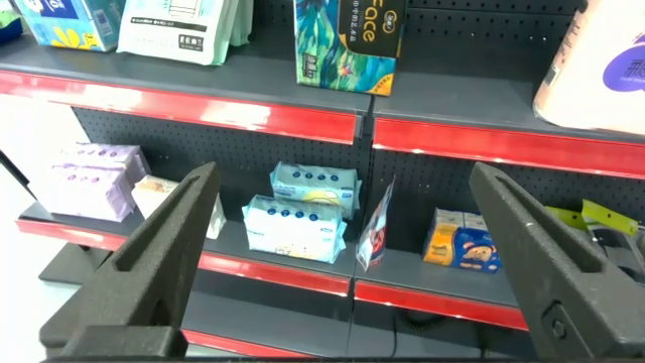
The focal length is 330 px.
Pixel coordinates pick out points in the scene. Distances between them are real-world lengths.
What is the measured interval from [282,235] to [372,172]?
0.266 metres

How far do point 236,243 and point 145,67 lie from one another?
0.417 metres

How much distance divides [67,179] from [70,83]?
0.414 meters

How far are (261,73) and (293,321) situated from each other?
0.792 metres

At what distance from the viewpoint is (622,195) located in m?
0.753

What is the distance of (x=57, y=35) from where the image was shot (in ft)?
1.861

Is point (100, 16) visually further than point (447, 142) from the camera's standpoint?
Yes

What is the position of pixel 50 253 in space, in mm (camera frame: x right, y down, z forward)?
(-1185, 298, 1451)

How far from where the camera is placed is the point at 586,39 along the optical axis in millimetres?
354

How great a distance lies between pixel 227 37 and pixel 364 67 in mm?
245

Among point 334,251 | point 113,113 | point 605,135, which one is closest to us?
point 605,135

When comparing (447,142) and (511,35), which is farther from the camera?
(511,35)

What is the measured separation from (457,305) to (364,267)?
202 millimetres

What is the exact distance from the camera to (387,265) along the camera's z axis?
735 mm

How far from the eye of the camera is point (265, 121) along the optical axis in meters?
0.452

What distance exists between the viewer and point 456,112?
0.425 meters

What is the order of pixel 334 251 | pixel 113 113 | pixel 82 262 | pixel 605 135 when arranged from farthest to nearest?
pixel 82 262 → pixel 113 113 → pixel 334 251 → pixel 605 135

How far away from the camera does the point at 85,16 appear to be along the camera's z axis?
533 mm

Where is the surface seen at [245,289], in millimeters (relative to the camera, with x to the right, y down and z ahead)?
(-251, 347, 1103)

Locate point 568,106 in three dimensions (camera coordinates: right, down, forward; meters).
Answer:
(0.293, -0.094, 0.389)

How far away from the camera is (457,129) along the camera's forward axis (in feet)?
1.351

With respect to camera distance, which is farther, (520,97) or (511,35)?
(511,35)

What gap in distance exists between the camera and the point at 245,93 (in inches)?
17.81
